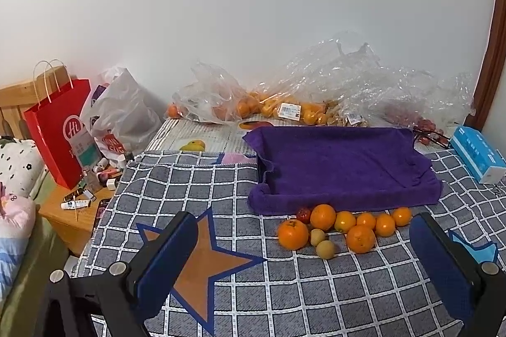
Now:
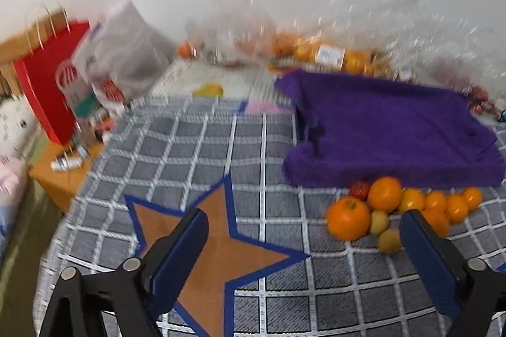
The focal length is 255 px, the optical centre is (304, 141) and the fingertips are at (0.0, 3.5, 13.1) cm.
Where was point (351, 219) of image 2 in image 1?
[292, 234]
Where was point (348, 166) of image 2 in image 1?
[293, 198]
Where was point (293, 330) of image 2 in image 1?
[254, 309]
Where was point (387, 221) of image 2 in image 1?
[323, 235]
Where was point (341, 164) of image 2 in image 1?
[289, 197]
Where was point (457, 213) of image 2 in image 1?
[385, 228]
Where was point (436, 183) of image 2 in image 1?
[370, 207]
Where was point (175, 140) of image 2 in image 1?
[170, 183]
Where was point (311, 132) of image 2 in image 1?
[268, 176]
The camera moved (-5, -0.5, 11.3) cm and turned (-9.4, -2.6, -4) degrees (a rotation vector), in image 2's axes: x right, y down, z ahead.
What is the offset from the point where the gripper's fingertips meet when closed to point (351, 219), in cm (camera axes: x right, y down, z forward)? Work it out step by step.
Same point in image 1: (292, 234)
Lens distortion: small
Corrected for the turn = (292, 234) rotated by (9.4, 2.6, 4) degrees = (299, 188)
Parallax in x = 299 − 351 = -52 px
Pixels from centre = 299 − 304 = -5 px
Depth = (focal length × move right − pixels from centre × move ahead) / parallax = (255 × (-5) − (-5) × 11.3) / (-52) = (-1275 − (-56.5)) / (-52) = -1218.5 / (-52) = 23.4 cm
Right of the camera ≈ 4.5 cm
Down from the camera ≈ 7.5 cm
Offset = (right, down, depth) − fingertips = (4.5, 7.5, 23.4) − (0.0, 3.5, 13.1) = (4.5, 4.0, 10.3) cm
Would the fingertips close on that exact spot? no
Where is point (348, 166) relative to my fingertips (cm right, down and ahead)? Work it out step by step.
Same point in image 1: (293, 198)
Lens distortion: small
Corrected for the turn = (293, 198) rotated by (9.4, 2.6, 4) degrees = (302, 155)
Parallax in x = 302 − 348 = -46 px
Pixels from centre = 302 − 304 = -2 px
Depth = (focal length × move right − pixels from centre × move ahead) / parallax = (255 × (-5) − (-2) × 11.3) / (-46) = (-1275 − (-22.6)) / (-46) = -1252.4 / (-46) = 27.2 cm
Right of the camera = (x − centre x) × depth / focal length = (348 − 304) × 27.2 / 255 = 4.7 cm
Down from the camera = (y − centre y) × depth / focal length = (166 − 141) × 27.2 / 255 = 2.7 cm
Offset = (right, down, depth) − fingertips = (4.7, 2.7, 27.2) − (0.0, 3.5, 13.1) = (4.7, -0.8, 14.1) cm
Would the fingertips close on that exact spot? no
